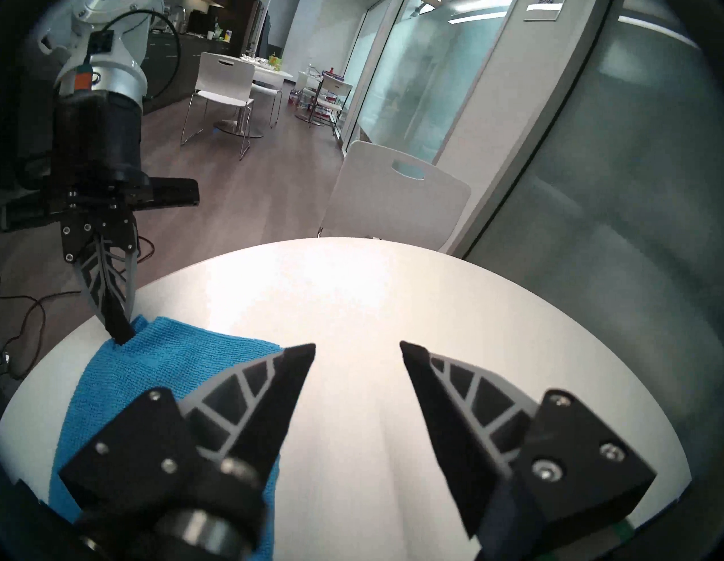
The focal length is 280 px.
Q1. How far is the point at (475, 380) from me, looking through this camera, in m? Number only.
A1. 0.087

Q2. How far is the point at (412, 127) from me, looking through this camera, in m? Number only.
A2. 2.019

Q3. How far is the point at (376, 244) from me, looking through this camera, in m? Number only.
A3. 0.443

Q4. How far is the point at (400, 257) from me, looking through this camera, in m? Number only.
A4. 0.436

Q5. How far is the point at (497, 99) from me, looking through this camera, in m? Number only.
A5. 1.041

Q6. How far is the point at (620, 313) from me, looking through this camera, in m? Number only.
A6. 0.609

